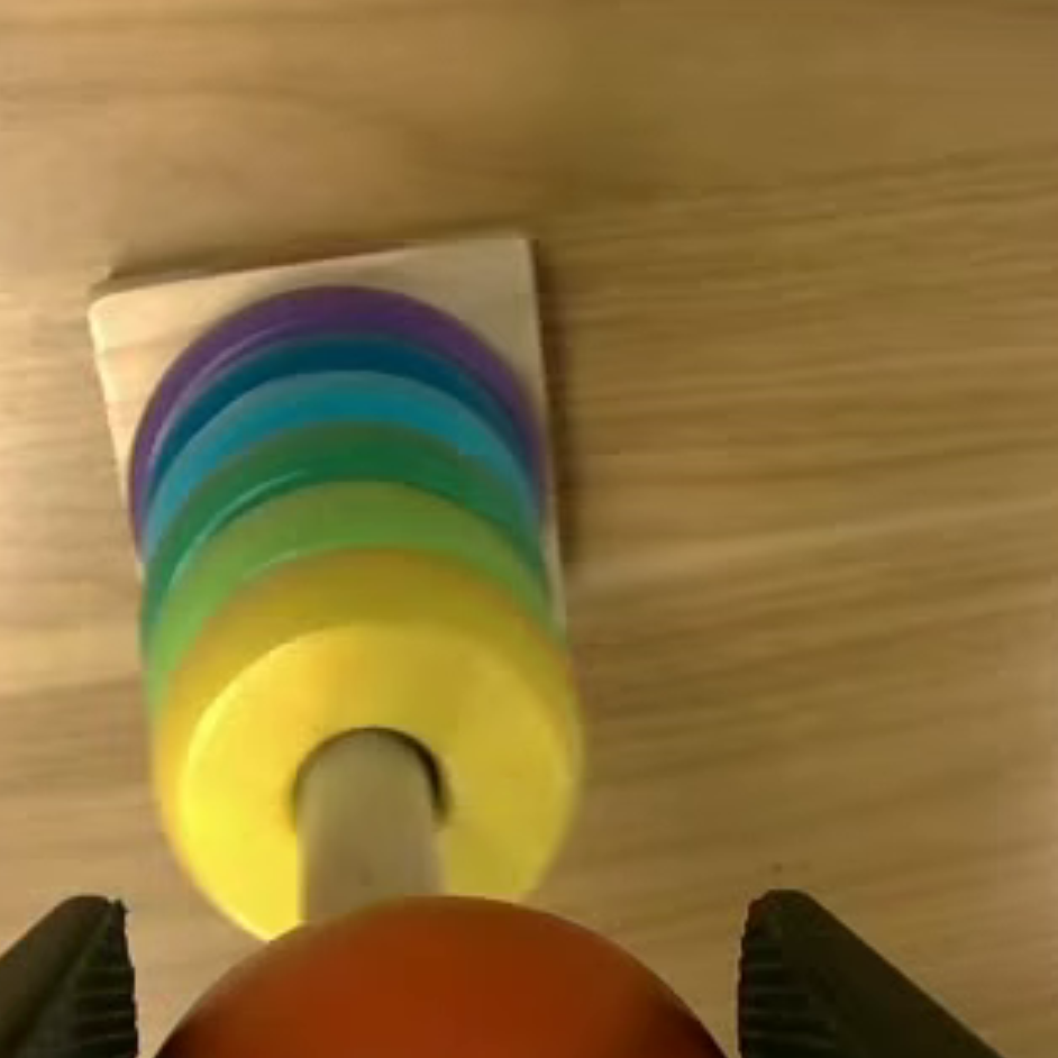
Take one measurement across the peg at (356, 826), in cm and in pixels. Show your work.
True size ≈ 1.4 cm
Edges: (299, 831), (440, 821)
Size in the image = √((440 − 299)² + (831 − 821)²) = 141 px
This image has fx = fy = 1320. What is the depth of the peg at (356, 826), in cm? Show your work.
Distance from the camera = focal length × true size / size in the image = 1320 × 1.4 / 141 = 13.1 cm
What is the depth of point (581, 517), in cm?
28.8
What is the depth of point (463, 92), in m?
0.257
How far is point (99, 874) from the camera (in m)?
0.304
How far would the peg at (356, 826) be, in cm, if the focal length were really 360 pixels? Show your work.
Distance from the camera = focal length × true size / size in the image = 360 × 1.4 / 141 = 3.6 cm
